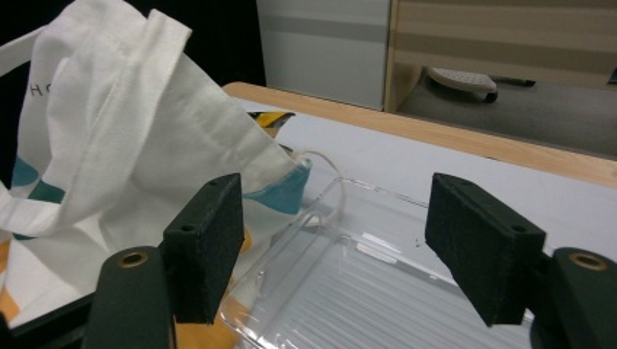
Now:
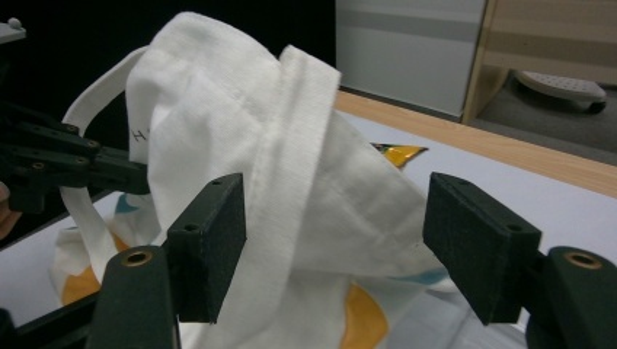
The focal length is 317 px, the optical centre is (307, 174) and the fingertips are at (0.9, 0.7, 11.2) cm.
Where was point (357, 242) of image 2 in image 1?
[206, 155]
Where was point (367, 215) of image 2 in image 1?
[213, 134]
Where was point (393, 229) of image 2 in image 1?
[235, 146]
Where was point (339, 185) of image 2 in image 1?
[191, 109]
